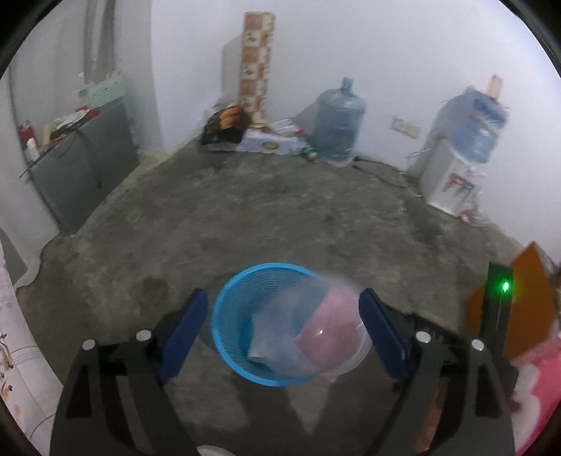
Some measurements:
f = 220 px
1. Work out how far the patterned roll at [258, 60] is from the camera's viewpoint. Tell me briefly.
86.4 centimeters from the camera.
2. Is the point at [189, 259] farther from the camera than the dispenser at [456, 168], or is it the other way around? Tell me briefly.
The dispenser at [456, 168].
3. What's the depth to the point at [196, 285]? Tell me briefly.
About 62.7 centimeters.
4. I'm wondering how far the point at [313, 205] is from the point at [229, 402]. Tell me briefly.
79.8 centimeters
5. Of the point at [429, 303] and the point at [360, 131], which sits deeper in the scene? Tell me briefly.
The point at [360, 131], it's more distant.
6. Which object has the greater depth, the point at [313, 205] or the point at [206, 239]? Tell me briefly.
The point at [313, 205] is the farther one.
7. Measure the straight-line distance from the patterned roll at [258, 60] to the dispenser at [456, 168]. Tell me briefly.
I'd say 120.9 centimeters.
